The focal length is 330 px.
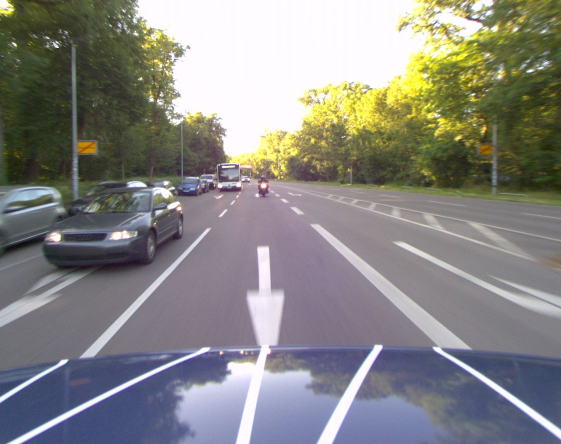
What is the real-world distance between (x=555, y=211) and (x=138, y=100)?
21547mm

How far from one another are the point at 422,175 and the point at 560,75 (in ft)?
55.8

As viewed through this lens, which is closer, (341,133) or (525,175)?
(525,175)

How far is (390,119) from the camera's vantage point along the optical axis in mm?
46905

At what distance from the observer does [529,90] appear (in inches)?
613

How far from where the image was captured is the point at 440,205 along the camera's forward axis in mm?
17020

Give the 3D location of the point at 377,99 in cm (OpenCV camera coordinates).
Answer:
(1436, -1830, 4853)

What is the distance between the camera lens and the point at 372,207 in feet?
54.7

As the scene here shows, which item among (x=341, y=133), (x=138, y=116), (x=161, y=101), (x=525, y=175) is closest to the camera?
(x=138, y=116)

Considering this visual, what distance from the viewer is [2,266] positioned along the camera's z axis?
685cm

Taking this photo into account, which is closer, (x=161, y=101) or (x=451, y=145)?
(x=451, y=145)

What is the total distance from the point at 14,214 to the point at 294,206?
1265 centimetres

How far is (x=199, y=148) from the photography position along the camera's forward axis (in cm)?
5580

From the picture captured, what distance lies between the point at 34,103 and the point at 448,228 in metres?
20.5

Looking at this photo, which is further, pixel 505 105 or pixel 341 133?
pixel 341 133

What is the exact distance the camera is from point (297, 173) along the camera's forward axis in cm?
7454

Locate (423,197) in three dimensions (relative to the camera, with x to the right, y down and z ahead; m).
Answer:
(9.30, -1.71, 22.22)

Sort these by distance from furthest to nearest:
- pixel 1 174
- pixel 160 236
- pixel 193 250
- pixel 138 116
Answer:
pixel 138 116, pixel 1 174, pixel 193 250, pixel 160 236

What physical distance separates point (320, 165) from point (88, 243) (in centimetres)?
5841

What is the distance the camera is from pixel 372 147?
1577 inches

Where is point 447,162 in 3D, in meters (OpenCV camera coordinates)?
(13.73, -5.01, 27.89)

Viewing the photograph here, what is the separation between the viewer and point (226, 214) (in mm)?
14953

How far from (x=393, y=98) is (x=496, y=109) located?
3192cm
